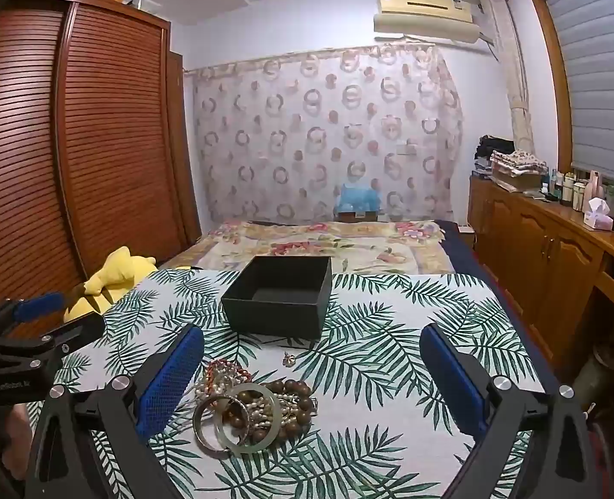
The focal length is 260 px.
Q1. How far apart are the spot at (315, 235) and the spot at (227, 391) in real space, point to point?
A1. 127.6 cm.

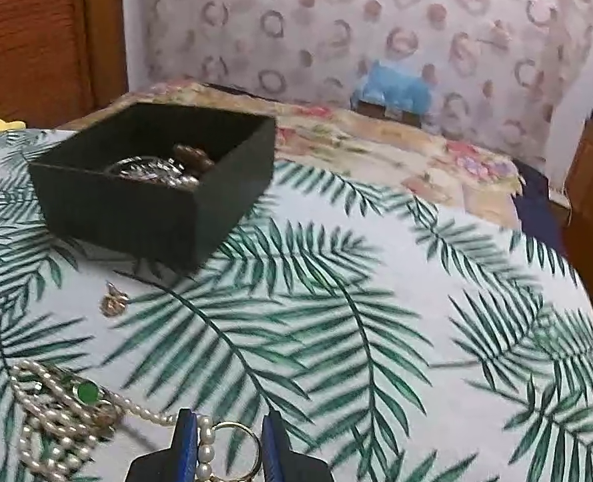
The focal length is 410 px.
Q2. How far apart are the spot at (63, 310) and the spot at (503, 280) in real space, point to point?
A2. 28.7 cm.

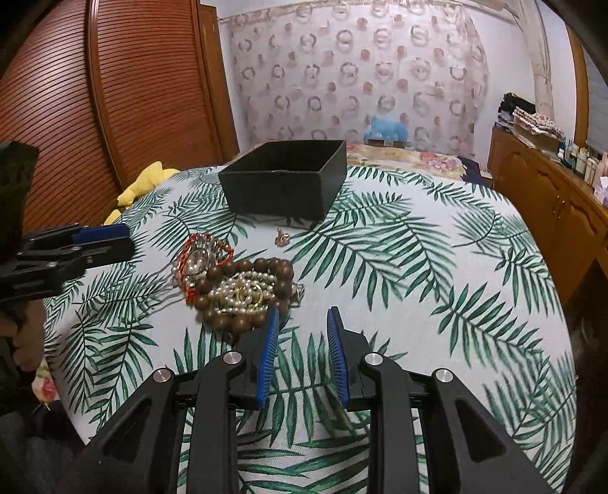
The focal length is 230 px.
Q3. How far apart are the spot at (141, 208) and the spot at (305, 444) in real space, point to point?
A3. 46.7 cm.

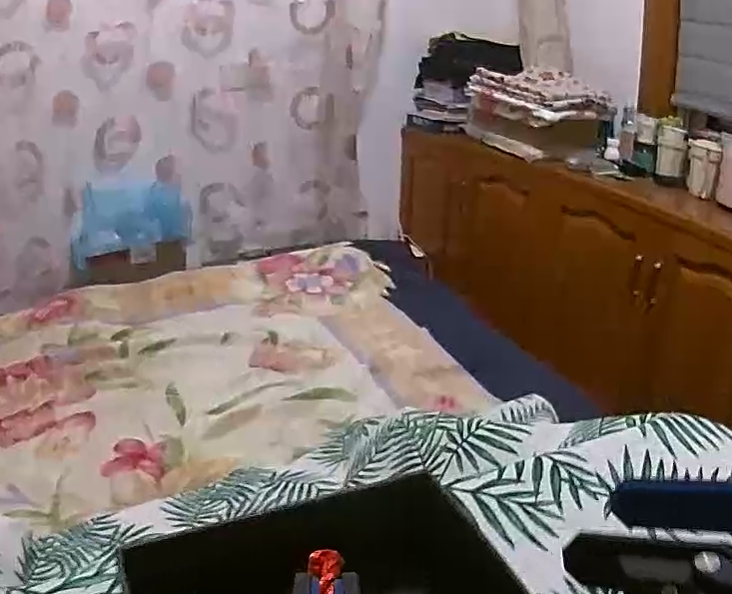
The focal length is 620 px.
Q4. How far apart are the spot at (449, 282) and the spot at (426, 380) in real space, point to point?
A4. 118.0 cm.

